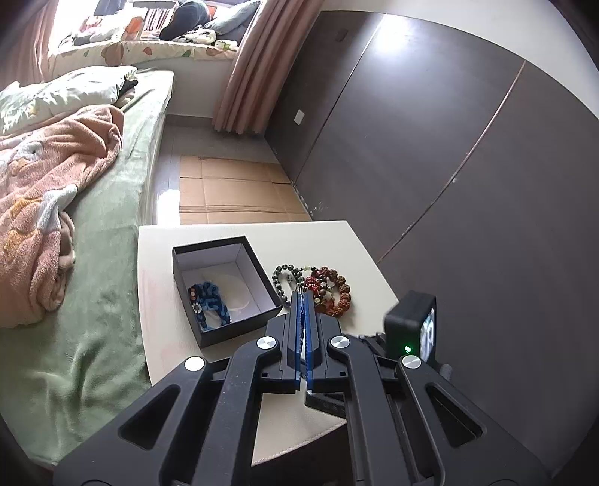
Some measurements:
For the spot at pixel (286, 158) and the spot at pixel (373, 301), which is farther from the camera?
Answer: the spot at pixel (286, 158)
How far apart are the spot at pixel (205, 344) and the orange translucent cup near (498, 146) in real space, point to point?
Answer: not in view
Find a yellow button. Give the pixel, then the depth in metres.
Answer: yellow button not visible
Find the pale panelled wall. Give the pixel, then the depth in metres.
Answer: pale panelled wall not found
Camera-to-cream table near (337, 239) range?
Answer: 0.488 metres
